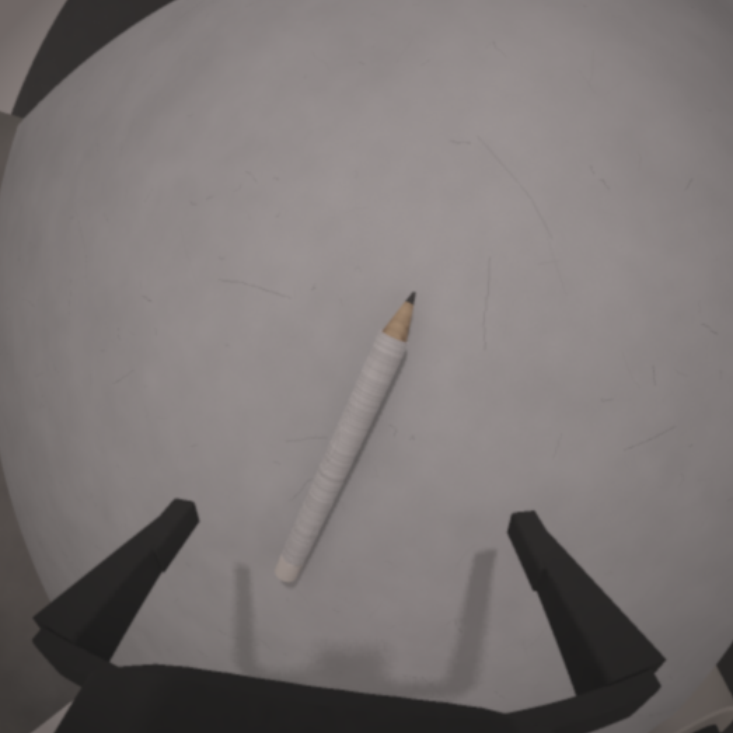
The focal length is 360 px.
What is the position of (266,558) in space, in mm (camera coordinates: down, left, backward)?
(102, 53, -168)

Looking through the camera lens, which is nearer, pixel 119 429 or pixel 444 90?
pixel 444 90

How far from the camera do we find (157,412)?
178mm

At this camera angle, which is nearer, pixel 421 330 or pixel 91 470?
pixel 421 330

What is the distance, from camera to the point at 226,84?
0.15 meters

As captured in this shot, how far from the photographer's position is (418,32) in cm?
11.7

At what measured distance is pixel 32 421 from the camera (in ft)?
0.79

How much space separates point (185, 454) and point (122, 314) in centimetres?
9.2

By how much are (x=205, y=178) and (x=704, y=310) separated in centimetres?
23.8

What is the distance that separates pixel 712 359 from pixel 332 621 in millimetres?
224

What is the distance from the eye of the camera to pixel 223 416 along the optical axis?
0.16 m

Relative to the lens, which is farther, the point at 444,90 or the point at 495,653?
the point at 495,653

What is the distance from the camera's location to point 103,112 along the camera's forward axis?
180mm

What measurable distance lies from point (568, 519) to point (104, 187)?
32.7 centimetres

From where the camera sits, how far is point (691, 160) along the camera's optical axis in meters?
0.09

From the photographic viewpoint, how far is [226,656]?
19.8 cm

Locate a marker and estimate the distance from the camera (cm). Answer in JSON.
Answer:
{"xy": [346, 439], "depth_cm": 13.4}

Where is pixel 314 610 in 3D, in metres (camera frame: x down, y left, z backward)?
(0.133, 0.029, -0.165)
